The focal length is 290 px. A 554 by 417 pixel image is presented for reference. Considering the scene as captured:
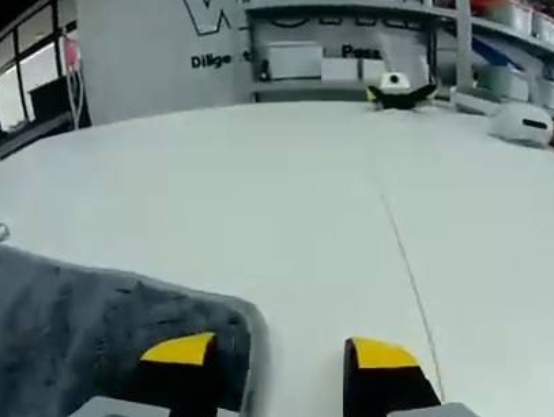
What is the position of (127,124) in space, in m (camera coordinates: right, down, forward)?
(-0.448, -0.252, 0.755)

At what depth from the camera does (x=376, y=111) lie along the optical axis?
2.017 feet

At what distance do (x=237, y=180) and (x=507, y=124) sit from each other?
1.695ft

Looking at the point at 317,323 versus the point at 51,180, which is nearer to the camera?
the point at 317,323

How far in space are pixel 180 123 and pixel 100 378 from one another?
618mm

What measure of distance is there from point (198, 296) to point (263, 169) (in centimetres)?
20.2

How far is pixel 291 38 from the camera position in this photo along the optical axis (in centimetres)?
205.4

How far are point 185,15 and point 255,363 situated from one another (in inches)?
104.80

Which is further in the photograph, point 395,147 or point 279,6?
point 279,6

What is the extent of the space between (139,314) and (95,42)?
2.959m

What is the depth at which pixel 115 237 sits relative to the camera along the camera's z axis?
0.730 ft

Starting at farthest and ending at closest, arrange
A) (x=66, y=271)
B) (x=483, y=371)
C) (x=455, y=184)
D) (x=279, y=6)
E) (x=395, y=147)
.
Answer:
(x=279, y=6) > (x=395, y=147) > (x=455, y=184) > (x=66, y=271) > (x=483, y=371)

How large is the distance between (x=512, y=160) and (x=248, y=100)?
2.265m

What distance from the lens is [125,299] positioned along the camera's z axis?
153 mm

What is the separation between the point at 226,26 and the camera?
6.683 ft

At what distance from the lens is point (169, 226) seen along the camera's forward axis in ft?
0.767

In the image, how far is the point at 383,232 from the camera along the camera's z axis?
0.210 meters

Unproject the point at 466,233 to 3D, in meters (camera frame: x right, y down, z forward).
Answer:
(0.153, 0.020, 0.196)

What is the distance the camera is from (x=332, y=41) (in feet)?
6.648

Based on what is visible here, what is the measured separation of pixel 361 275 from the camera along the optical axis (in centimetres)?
17.1

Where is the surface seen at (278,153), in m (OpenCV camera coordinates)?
(0.002, -0.074, 0.380)

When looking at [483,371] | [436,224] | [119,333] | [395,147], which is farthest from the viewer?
[395,147]

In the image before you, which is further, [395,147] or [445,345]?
[395,147]
